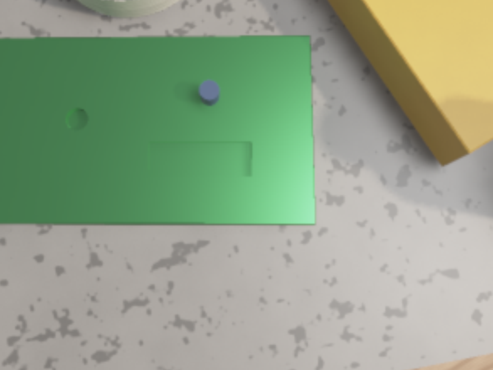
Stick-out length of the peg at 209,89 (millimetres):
13
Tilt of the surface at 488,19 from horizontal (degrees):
0
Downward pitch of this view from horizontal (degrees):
83
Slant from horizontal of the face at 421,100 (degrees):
89
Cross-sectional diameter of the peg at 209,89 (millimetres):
10
